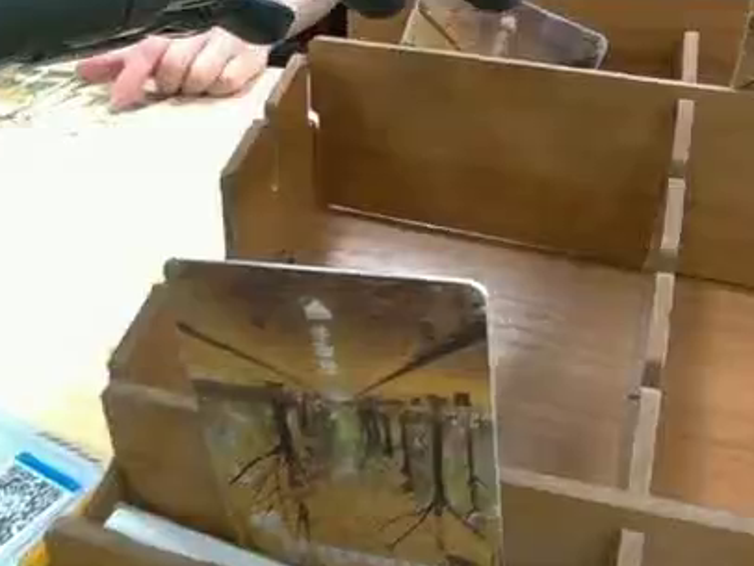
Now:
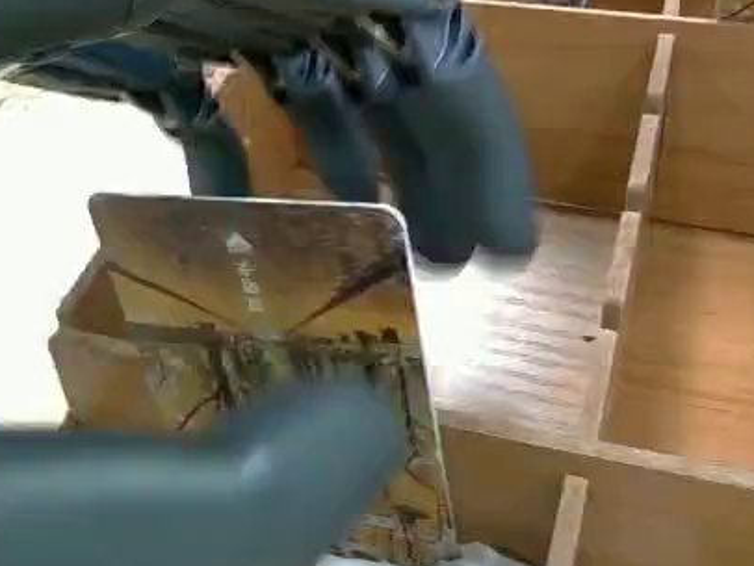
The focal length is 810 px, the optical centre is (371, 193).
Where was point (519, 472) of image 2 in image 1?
[574, 525]
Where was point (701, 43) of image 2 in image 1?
[717, 109]
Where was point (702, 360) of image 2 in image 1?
[718, 409]
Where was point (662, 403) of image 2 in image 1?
[683, 451]
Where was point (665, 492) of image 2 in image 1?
[712, 545]
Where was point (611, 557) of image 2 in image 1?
out of view
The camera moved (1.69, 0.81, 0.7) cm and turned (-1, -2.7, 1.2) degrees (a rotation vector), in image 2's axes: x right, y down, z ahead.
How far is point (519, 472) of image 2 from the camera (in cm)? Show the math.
Same point in image 1: (574, 525)
Lens distortion: small
Without the rotation = (574, 525) rotated by (1, 2.7, -1.2) degrees = (620, 508)
Shift in x = 620 - 519 = 101 px
Pixels from centre = 620 - 371 = 249 px
Depth = (focal length · move right - pixels from centre · move ahead) / shift = (810 · 1.69 - 249 · 0.7) / 101 = (1368.9 - 174.3) / 101 = 1194.6 / 101 = 11.8 cm
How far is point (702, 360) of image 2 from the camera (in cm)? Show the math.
Same point in image 1: (718, 409)
Lens distortion: small
Without the rotation = (718, 409) rotated by (1, 2.7, -1.2) degrees = (767, 391)
Shift in x = 767 - 702 = 65 px
Pixels from centre = 767 - 371 = 396 px
Depth = (focal length · move right - pixels from centre · move ahead) / shift = (810 · 1.69 - 396 · 0.7) / 65 = (1368.9 - 277.2) / 65 = 1091.7 / 65 = 16.8 cm
